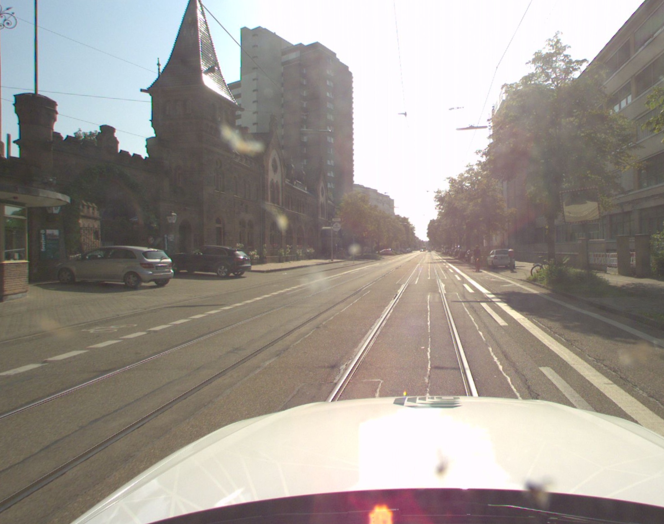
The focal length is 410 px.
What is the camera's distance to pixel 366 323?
845cm

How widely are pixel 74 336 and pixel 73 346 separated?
4.29ft

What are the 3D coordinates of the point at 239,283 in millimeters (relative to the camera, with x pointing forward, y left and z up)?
(20574, 4051, -984)

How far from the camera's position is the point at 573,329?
22.0 ft

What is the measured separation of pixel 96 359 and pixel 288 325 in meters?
3.08

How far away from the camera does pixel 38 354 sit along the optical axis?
771 centimetres

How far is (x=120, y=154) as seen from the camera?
23.6m

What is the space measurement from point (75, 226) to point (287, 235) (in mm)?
23937

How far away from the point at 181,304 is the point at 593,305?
1204cm

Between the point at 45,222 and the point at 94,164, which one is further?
the point at 94,164

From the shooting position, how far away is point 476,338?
21.1 feet

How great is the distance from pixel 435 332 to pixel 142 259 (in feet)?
46.1

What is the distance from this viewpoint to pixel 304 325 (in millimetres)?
8663

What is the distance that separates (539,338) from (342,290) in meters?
9.63

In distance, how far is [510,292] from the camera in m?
12.9

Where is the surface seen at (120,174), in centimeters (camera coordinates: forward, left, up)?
(2332, 1028, 444)

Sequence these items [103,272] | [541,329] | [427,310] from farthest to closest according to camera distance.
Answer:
1. [103,272]
2. [427,310]
3. [541,329]

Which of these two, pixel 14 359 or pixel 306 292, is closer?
pixel 14 359

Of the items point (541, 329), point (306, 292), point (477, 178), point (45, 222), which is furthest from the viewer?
point (477, 178)

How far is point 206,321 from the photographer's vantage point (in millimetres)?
9969

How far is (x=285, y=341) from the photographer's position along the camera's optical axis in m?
7.14

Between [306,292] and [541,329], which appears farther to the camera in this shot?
[306,292]

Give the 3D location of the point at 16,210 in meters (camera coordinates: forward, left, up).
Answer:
(14.63, 9.19, 1.60)
